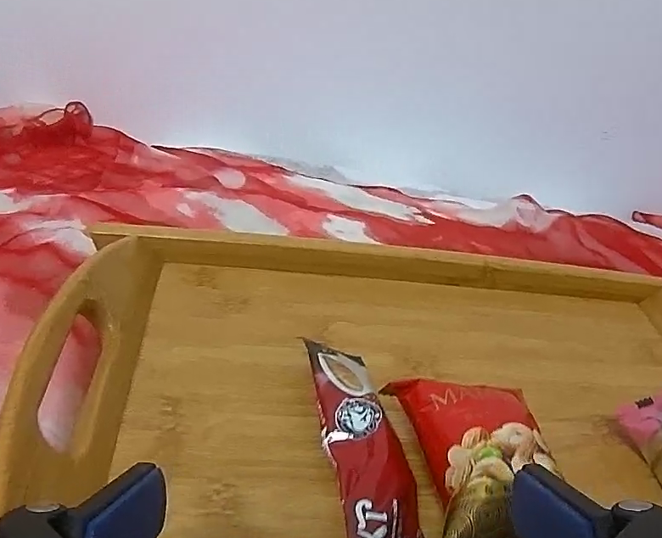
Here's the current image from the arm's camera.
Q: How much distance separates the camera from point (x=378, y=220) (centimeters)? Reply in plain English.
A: From the viewpoint of this photo, point (x=378, y=220) is 46.3cm away.
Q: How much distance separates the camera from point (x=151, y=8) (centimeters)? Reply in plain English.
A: From the viewpoint of this photo, point (x=151, y=8) is 53.9cm away.
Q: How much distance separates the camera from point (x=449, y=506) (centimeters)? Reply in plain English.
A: From the viewpoint of this photo, point (x=449, y=506) is 19.7cm away.
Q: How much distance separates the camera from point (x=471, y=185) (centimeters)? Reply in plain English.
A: From the viewpoint of this photo, point (x=471, y=185) is 62.7cm away.
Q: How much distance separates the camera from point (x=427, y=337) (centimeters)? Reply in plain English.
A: From the viewpoint of this photo, point (x=427, y=337) is 31.7cm away.
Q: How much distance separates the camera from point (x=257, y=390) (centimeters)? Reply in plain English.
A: From the viewpoint of this photo, point (x=257, y=390) is 26.5cm away.
